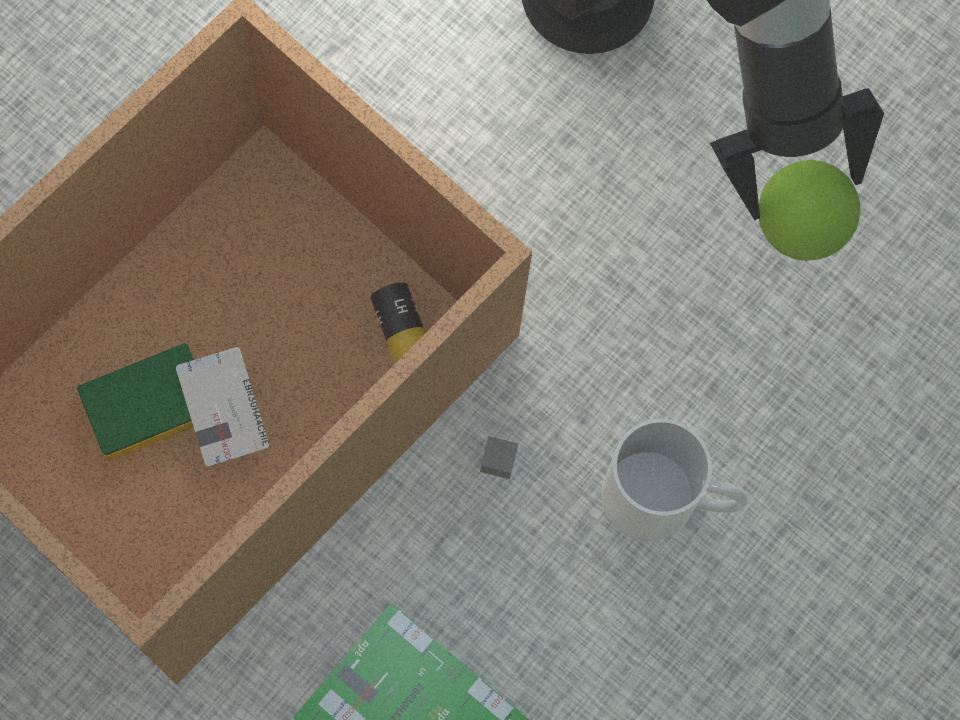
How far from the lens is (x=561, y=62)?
178.1 centimetres

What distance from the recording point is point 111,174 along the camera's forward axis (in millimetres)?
1568

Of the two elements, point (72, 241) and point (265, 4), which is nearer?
point (72, 241)

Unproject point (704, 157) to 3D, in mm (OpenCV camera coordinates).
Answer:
(193, -174, 1761)

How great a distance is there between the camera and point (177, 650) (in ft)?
5.015

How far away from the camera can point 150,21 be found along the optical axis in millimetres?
1781

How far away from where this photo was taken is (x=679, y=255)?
5.697 feet

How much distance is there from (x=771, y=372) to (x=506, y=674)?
1.103 ft

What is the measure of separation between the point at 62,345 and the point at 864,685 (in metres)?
0.712

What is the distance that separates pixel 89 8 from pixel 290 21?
0.575 feet

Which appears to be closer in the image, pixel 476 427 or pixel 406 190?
pixel 406 190

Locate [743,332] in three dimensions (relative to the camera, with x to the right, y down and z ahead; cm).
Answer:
(22.1, -2.3, 171.9)

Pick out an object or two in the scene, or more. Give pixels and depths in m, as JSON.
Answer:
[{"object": "sponge", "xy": [138, 403], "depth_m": 1.656}, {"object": "block", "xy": [499, 457], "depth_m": 1.659}]

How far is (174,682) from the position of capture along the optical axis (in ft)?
5.290

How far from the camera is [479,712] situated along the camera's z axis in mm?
1603

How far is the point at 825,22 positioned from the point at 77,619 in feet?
2.453

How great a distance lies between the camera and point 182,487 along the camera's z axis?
166.8 centimetres

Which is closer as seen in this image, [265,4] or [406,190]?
[406,190]
